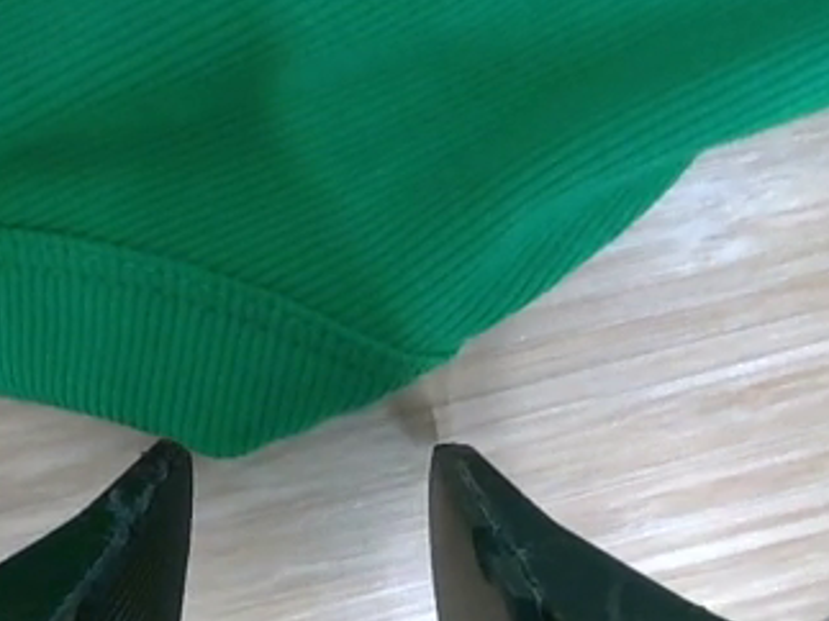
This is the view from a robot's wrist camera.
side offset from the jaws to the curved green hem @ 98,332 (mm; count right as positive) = -28
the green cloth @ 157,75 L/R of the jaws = left
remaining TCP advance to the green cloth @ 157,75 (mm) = 22
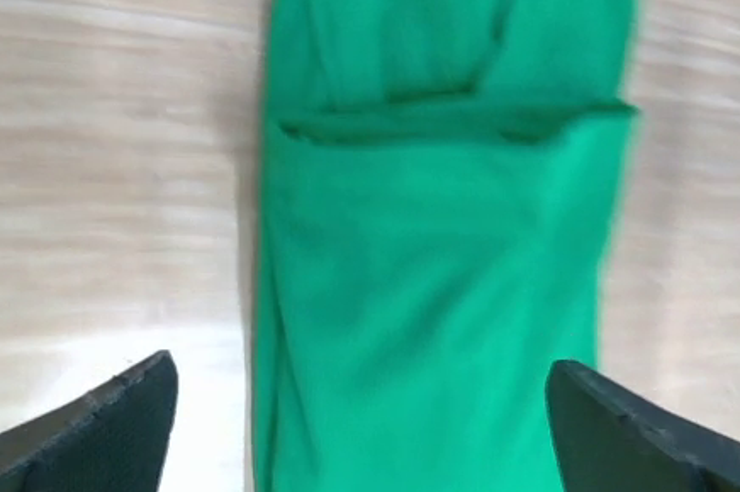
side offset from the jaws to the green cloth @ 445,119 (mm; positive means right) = 29
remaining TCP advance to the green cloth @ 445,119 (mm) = 136
